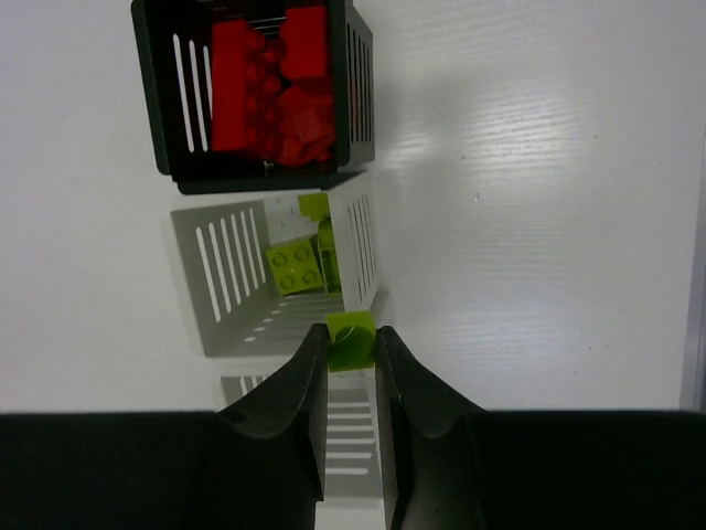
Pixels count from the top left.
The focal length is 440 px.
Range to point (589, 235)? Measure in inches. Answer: 10.4 inches
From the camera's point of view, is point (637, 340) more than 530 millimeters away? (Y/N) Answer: N
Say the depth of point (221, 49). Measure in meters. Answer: 0.213 meters
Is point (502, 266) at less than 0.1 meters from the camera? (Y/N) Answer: N
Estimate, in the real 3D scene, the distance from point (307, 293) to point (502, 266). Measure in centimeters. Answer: 12.8 centimeters
